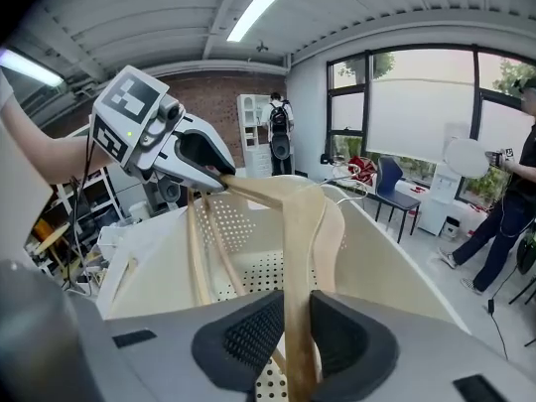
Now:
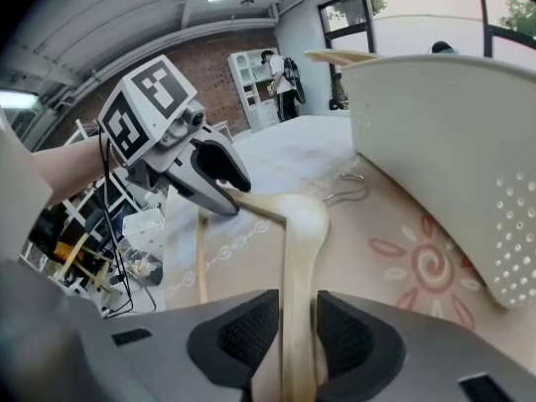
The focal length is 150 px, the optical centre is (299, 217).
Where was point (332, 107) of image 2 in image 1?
[322, 161]
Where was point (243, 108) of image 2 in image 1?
[242, 147]
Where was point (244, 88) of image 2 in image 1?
[246, 129]
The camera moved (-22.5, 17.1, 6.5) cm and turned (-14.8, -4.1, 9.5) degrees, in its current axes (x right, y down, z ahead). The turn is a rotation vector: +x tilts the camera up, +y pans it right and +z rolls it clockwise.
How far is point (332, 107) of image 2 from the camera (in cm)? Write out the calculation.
In image 1: (322, 161)
Lens distortion: too large to triangulate
Estimated depth: about 265.0 cm
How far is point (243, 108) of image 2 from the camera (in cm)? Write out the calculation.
In image 1: (242, 147)
Lens distortion: too large to triangulate
Estimated depth: about 266.7 cm
